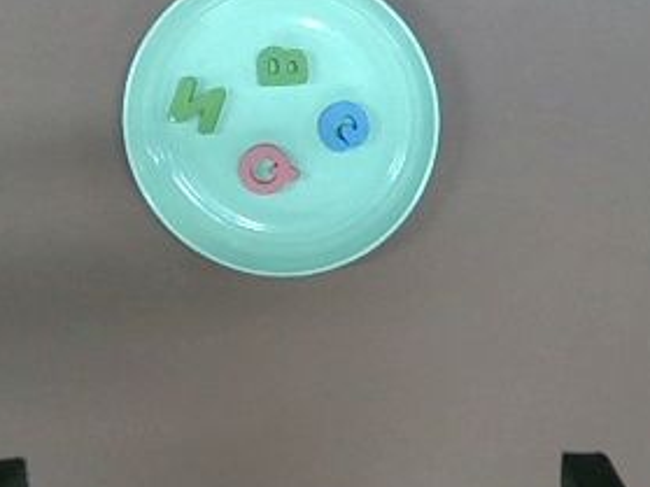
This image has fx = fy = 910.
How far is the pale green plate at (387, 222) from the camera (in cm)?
57.1
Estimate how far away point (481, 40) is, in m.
0.578
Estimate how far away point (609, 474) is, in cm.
13.5
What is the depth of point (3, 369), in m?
0.622
